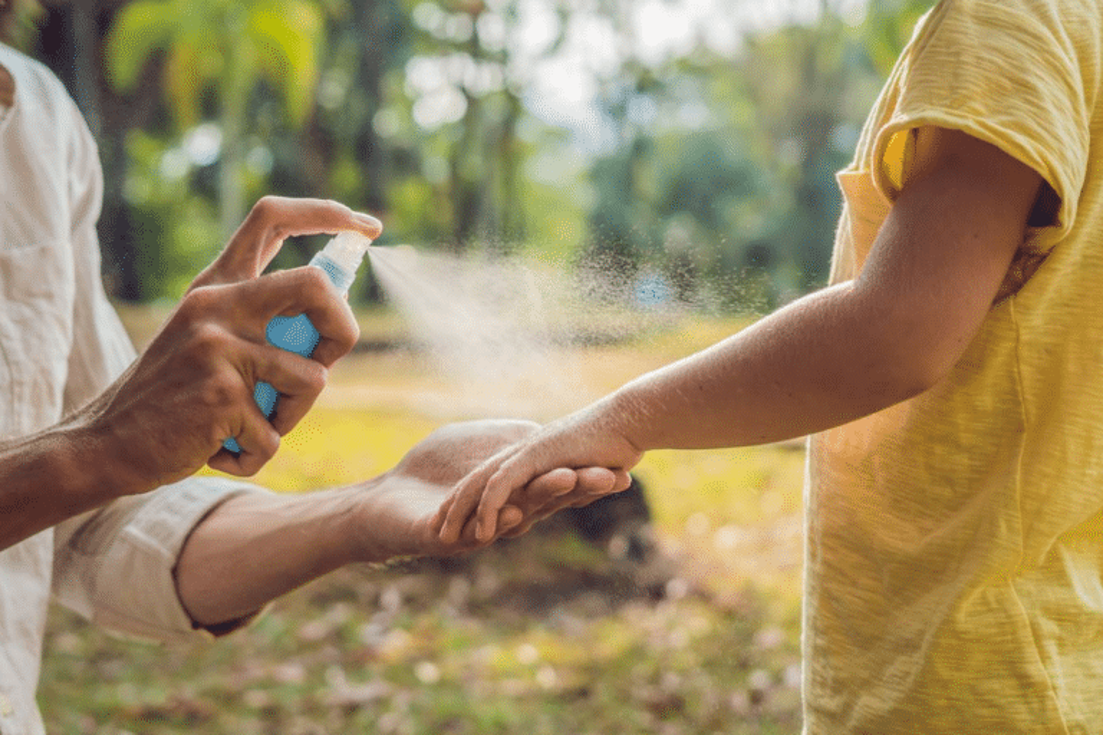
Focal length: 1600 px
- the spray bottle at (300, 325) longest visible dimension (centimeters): 12
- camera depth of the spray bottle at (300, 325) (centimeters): 76
